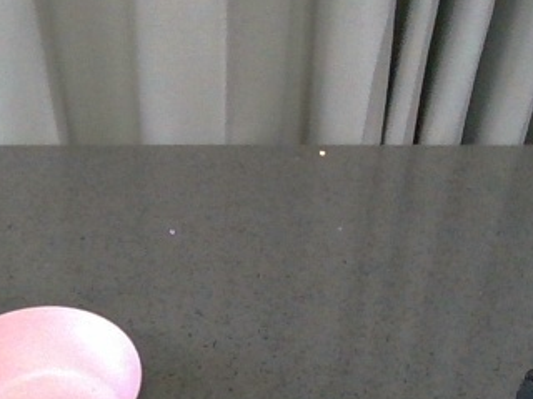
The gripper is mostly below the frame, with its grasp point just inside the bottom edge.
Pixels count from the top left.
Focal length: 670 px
how far is the bowl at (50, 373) off the gripper centerline, left or right? In meters, please.

0.095m left.

Project the fingertip-to-bowl vector onto the approach axis: how long is it? In meters, please.

0.244m.

